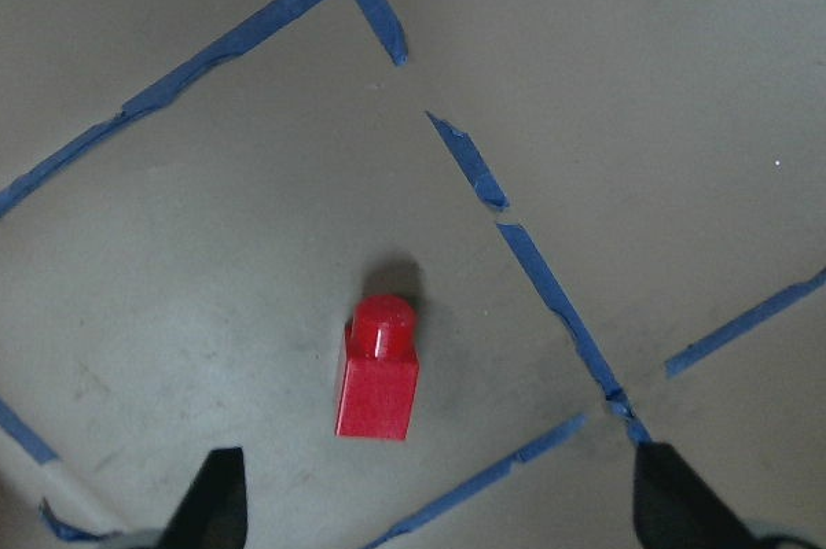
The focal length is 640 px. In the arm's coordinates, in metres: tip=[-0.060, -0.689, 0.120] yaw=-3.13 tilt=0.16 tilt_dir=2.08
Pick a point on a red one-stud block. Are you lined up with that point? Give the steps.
Red one-stud block: at (378, 356)
Where the gripper would land: (398, 309)
Gap right in the picture: about -0.009 m
Gap up in the picture: about -0.016 m
Picture right, in the arm's axes = (cos(yaw), sin(yaw)) = (cos(-3.13), sin(-3.13)) = (-1.000, -0.012)
Picture up, in the arm's axes = (-sin(yaw), cos(yaw)) = (0.012, -1.000)
Move = gap right * picture right + gap up * picture up = -0.009 * (-1.000, -0.012) + (-0.016) * (0.012, -1.000) = (0.009, 0.016) m
Goal = tip + move = (-0.060, -0.689) + (0.009, 0.016) = (-0.051, -0.673) m
Distance to move = sqrt(0.009^2 + 0.016^2) = 0.018 m
Lined up (within 0.02 m)? 0.018 < 0.02, so yes
